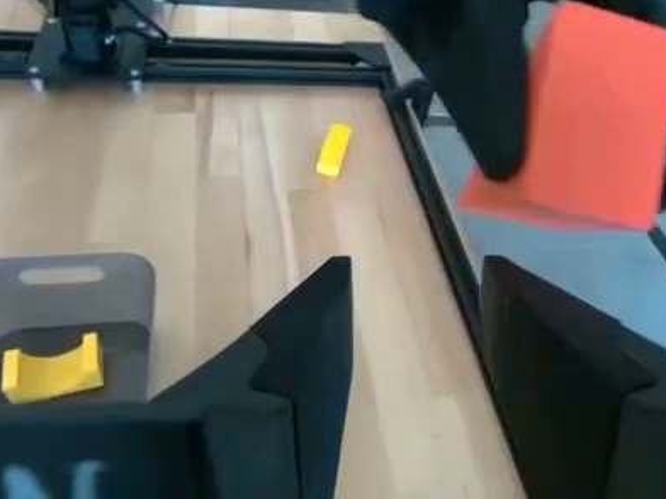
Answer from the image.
**What's the left-right separation from the fingertips to the yellow block at <41, 379>? (in millimetres) Answer in a sentence.**
The lateral move that lines the hand up with the yellow block at <41, 379> is 261 millimetres left.

**What's the forward offset of the yellow block at <41, 379> from the fingertips along the tool axis? (in millimetres) Answer in a sentence.**
The forward offset of the yellow block at <41, 379> from the gripper's fingertips along the gripper's pointing direction is 234 millimetres.

**I'm the arm. In my wrist camera, how far is the yellow block at <41, 379> above or below where I'm pointing? (in millimetres) Answer in a sentence.**
The gripper's vertical error to the yellow block at <41, 379>, expressed in its own frame, is 217 millimetres down.

